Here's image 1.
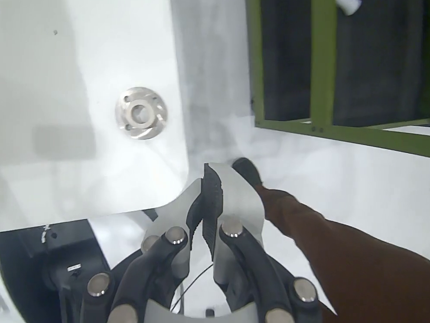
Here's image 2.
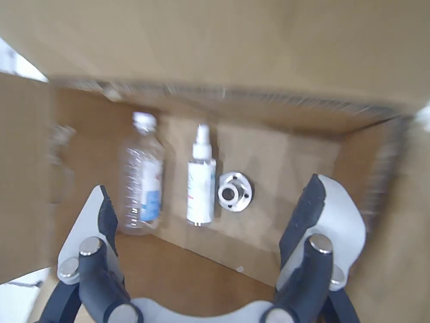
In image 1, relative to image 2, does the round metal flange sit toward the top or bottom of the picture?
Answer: top
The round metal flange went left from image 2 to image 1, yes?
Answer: yes
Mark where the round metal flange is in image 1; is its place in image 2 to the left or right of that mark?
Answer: right
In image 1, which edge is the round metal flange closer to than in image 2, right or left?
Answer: left
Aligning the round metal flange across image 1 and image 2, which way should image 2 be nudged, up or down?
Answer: up
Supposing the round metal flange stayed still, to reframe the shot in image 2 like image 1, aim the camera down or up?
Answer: down
